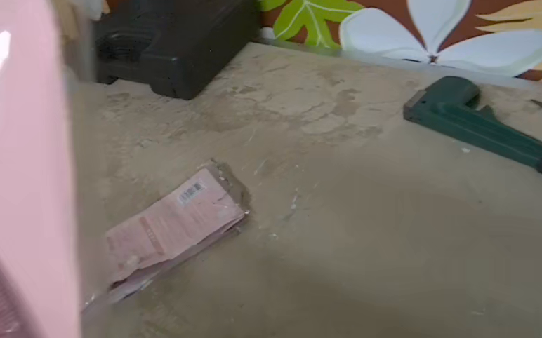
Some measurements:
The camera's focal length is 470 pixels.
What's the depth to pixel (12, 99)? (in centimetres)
Around 7.9 cm
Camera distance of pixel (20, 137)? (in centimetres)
Around 8.0 cm
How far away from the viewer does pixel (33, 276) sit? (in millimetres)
Around 85 mm
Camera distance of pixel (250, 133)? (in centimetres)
Around 53.2 cm
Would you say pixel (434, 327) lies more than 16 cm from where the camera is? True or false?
True
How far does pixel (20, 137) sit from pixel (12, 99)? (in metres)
Around 0.007 m
